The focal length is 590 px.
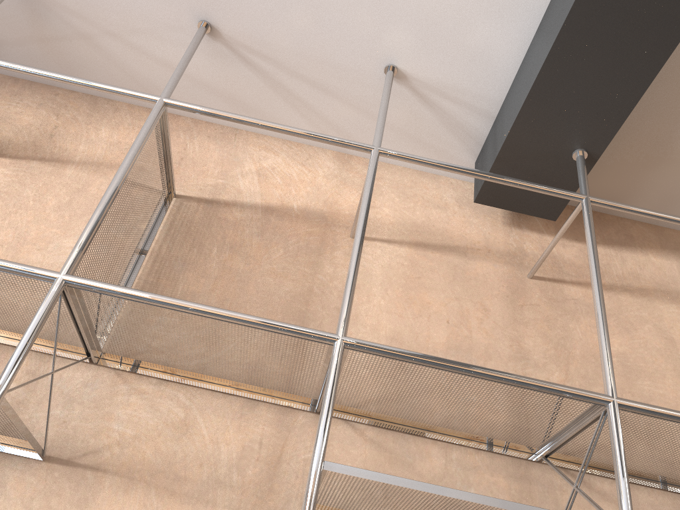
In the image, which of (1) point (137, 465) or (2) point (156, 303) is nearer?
(2) point (156, 303)

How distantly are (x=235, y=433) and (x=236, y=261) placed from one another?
1.66 ft

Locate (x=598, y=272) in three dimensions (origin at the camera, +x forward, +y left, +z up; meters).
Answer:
(1.38, -0.61, -0.04)

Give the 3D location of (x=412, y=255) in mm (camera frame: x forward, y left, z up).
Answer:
(1808, -221, -7)

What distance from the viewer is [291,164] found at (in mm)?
1963

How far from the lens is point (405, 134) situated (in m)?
1.93

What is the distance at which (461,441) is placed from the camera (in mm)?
1462

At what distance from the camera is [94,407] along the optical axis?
139cm

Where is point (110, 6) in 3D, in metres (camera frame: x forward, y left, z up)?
(1.73, 0.68, 0.73)

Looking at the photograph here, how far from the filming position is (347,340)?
1.17 metres

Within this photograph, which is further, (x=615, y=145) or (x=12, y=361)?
(x=615, y=145)

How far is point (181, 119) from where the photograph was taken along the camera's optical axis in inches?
79.2

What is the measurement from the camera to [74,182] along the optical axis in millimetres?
1777

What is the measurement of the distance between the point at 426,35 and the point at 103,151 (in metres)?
1.06

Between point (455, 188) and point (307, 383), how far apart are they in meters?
0.96

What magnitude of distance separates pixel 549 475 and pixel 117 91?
1.45m

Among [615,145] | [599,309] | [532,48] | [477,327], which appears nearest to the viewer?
[599,309]

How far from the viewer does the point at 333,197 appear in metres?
1.90

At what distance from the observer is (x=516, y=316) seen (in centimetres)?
173

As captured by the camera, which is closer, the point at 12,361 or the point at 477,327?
the point at 12,361

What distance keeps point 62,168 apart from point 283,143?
2.30 feet

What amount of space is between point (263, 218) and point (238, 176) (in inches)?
7.5

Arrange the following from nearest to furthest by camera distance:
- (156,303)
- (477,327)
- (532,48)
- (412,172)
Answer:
(156,303)
(532,48)
(477,327)
(412,172)
